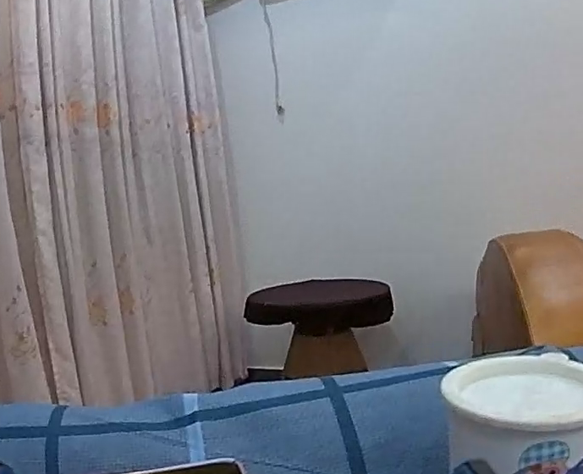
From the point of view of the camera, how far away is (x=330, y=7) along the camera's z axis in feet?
7.980

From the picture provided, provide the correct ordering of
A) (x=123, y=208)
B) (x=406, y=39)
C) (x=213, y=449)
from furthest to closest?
(x=406, y=39)
(x=123, y=208)
(x=213, y=449)

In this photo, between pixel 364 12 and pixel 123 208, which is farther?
pixel 364 12

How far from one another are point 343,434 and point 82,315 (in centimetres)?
143.3

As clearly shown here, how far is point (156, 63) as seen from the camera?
210.7 cm

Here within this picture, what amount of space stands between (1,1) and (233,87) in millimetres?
1427

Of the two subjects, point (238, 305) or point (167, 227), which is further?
point (238, 305)

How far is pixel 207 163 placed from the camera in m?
2.420

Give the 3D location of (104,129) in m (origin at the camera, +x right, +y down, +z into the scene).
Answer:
(-0.670, -0.409, 1.793)

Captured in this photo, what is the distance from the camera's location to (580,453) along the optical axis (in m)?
0.202

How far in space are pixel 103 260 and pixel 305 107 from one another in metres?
1.307

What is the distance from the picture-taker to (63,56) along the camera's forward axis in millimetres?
1600

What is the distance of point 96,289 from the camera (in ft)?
5.518

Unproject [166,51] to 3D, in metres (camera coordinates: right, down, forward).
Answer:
(-0.536, -0.851, 2.190)

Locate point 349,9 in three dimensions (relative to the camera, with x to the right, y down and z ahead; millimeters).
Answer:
(311, -1137, 2407)

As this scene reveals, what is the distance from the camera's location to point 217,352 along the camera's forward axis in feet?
7.844

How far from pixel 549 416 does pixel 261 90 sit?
252.9cm

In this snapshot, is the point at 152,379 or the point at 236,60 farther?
the point at 236,60

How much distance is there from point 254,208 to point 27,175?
1388 millimetres

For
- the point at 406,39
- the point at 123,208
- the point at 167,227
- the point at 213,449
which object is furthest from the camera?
the point at 406,39

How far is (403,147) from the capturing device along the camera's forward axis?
241.0 centimetres

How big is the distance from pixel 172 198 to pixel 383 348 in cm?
125.2

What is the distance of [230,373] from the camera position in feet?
8.134
